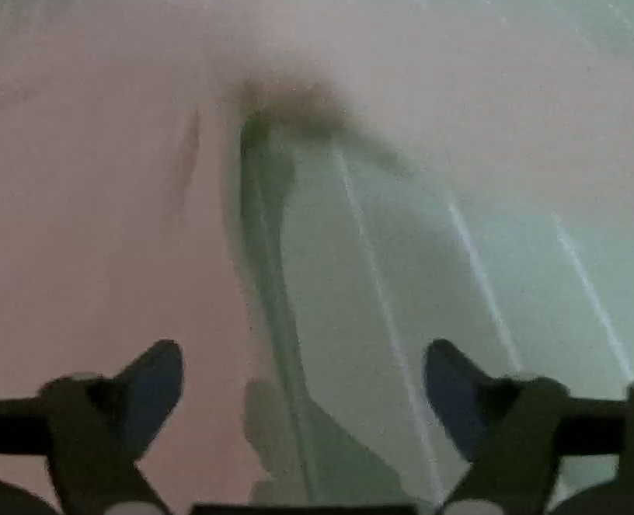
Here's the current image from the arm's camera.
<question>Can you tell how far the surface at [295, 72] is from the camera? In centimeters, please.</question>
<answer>roughly 29.5 cm</answer>
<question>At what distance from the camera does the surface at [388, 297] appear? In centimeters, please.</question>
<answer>roughly 21.3 cm</answer>
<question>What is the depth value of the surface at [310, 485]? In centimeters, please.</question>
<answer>roughly 17.9 cm</answer>
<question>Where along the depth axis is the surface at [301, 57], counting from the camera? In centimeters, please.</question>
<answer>roughly 30.1 cm</answer>
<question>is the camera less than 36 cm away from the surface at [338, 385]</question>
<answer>yes</answer>
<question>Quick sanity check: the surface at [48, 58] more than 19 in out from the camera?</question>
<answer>no</answer>
